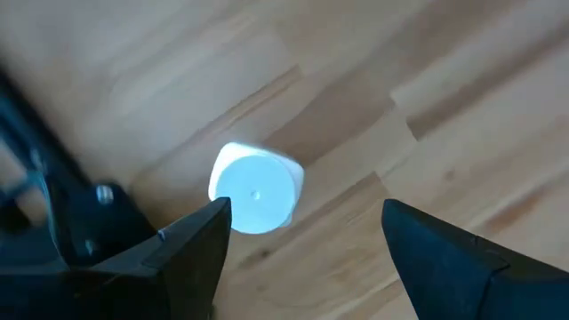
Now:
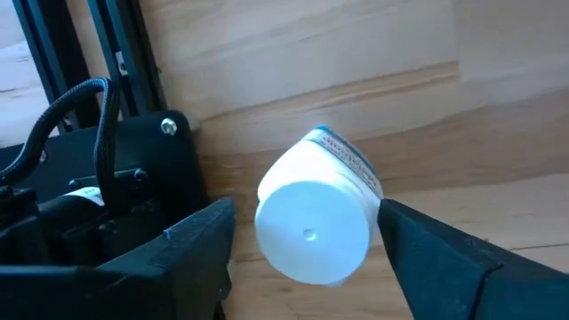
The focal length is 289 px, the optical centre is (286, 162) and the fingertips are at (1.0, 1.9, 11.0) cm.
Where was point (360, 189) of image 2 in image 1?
[281, 159]
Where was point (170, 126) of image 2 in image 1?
[106, 193]
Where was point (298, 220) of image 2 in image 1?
[245, 186]
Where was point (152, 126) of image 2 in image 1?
[90, 201]
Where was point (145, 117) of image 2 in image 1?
[79, 197]
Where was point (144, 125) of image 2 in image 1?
[82, 203]
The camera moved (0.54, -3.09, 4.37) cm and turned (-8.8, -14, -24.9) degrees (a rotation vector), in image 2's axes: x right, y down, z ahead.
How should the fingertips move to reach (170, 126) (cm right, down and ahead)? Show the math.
Match in image 1: (106, 193)
Lens distortion: small
Without the rotation = (106, 193) rotated by (8.8, 14, 24.9) degrees = (201, 92)
Disparity in y = 92 - 126 = -34 px
Pixels from centre = 92 - 162 = -70 px
Depth = (focal length * move down - pixels from centre * move ahead) / disparity = (289 * (-3.09) - (-70) * 4.37) / (-34) = (-893.01 - (-305.9)) / (-34) = -587.11 / (-34) = 17.3 cm
Right of the camera = (x - centre x) * depth / focal length = (170 - 286) * 17.3 / 289 = -6.9 cm
Down from the camera = (y - centre y) * depth / focal length = (126 - 162) * 17.3 / 289 = -2.2 cm
Offset = (right, down, depth) - fingertips = (-6.9, -2.2, 17.3) - (1.0, 1.9, 11.0) = (-7.9, -4.1, 6.3) cm
Would the fingertips close on that exact spot? no
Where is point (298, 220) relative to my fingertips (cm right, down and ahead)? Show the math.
Match in image 1: (245, 186)
Lens distortion: small
Without the rotation = (245, 186) rotated by (8.8, 14, 24.9) degrees = (317, 138)
Disparity in y = 138 - 220 = -82 px
Pixels from centre = 138 - 162 = -24 px
Depth = (focal length * move down - pixels from centre * move ahead) / disparity = (289 * (-3.09) - (-24) * 4.37) / (-82) = (-893.01 - (-104.88)) / (-82) = -788.13 / (-82) = 9.6 cm
Right of the camera = (x - centre x) * depth / focal length = (298 - 286) * 9.6 / 289 = 0.4 cm
Down from the camera = (y - centre y) * depth / focal length = (220 - 162) * 9.6 / 289 = 1.9 cm
Offset = (right, down, depth) - fingertips = (0.4, 1.9, 9.6) - (1.0, 1.9, 11.0) = (-0.6, 0.0, -1.4) cm
Would the fingertips close on that exact spot? yes
